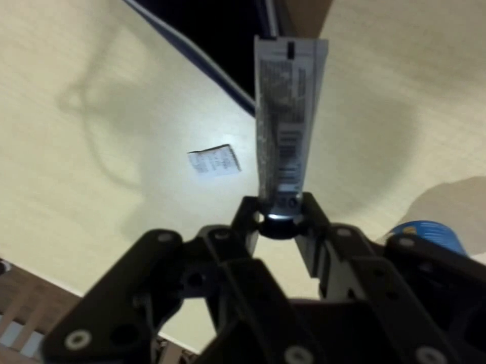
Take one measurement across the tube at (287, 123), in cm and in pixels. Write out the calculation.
Real span ~ 7.3 cm
Edges: (284, 219), (291, 37)
Span in the image = sqrt((291 - 284)**2 + (219 - 37)**2) = 182 px
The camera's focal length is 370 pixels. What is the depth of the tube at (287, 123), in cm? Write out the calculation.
Depth = focal length * real span / span in the image = 370 * 7.3 / 182 = 14.8 cm
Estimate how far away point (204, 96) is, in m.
0.354
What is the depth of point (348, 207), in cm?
38.5
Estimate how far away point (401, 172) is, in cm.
34.8
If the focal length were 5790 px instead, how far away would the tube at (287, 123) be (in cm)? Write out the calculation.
Depth = focal length * real span / span in the image = 5790 * 7.3 / 182 = 232.2 cm
